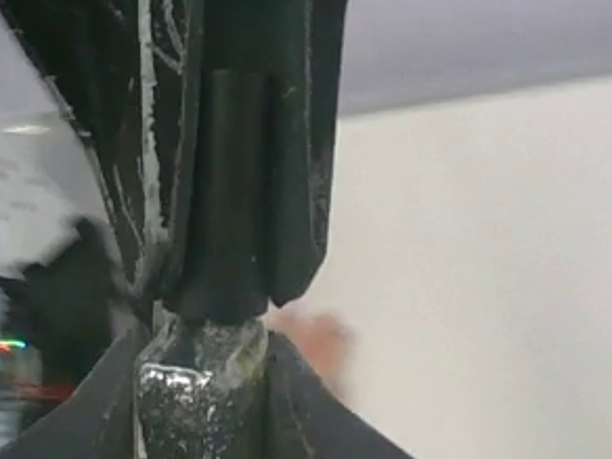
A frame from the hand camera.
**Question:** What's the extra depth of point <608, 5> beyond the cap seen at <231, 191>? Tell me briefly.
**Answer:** Looks like 76.8 cm.

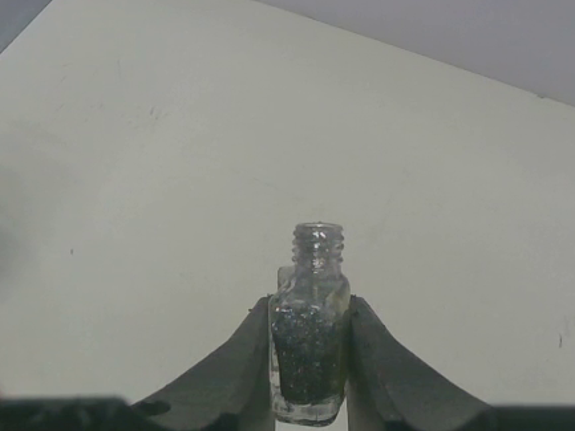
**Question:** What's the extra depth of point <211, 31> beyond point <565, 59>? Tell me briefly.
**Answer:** Looks like 16.5 cm.

